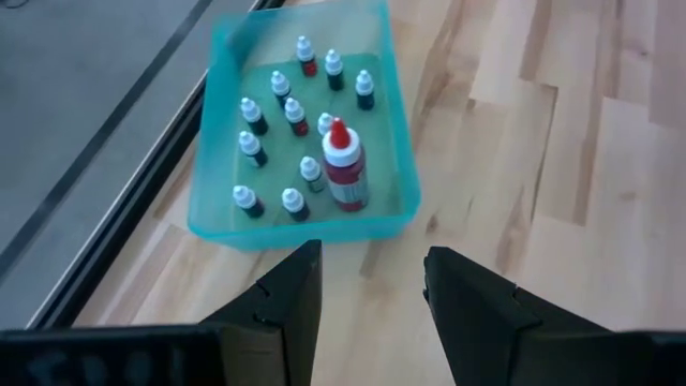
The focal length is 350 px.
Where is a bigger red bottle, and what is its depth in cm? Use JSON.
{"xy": [344, 150], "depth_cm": 25.3}
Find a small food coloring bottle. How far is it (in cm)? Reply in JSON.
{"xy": [247, 199], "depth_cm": 31.2}
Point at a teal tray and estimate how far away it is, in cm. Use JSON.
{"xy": [346, 26], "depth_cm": 39.3}
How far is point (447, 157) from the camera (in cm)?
35.1
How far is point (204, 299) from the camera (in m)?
0.315
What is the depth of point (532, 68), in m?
0.388
